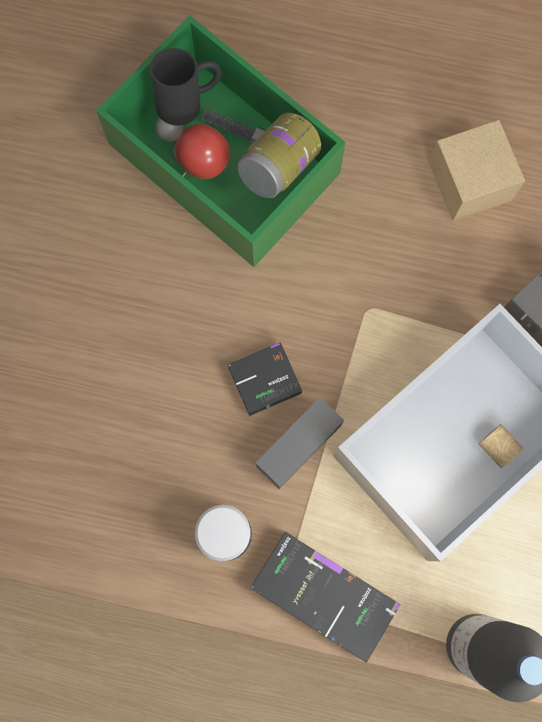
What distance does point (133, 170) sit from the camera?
155.0 cm

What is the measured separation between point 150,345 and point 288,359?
0.21 metres

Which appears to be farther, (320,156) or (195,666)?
(195,666)

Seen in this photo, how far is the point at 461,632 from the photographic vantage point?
133.5cm

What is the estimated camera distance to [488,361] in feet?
4.88

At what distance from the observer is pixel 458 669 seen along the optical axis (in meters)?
1.38

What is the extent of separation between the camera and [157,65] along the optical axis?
4.727 feet

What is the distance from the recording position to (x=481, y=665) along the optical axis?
118.1cm

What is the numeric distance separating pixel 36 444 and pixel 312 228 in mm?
524

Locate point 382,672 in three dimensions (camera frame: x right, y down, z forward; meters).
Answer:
(0.251, 0.704, 2.268)

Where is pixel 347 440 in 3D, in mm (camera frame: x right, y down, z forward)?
(103, 106, 1348)

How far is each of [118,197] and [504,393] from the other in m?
0.65

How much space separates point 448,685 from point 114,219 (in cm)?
135.4

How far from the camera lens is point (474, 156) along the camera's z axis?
4.801 feet

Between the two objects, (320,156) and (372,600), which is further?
(320,156)

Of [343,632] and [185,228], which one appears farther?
[185,228]

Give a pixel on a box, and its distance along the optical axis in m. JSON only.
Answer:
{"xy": [265, 378], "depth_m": 1.456}

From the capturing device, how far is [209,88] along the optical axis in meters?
1.49
